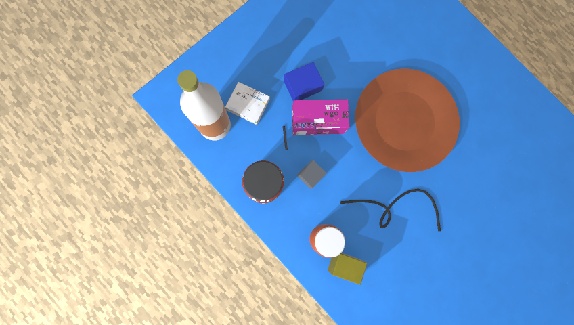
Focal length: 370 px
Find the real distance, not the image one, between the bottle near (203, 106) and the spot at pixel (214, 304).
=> Roughly 99.4 centimeters
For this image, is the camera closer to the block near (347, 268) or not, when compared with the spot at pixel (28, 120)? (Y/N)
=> Y
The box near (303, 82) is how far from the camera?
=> Roughly 85.5 centimeters
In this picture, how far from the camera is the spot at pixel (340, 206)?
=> Roughly 86.7 centimeters
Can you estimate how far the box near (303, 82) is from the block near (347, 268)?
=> Roughly 42.6 centimeters
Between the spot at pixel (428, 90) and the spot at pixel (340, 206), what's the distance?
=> Roughly 36.1 centimeters
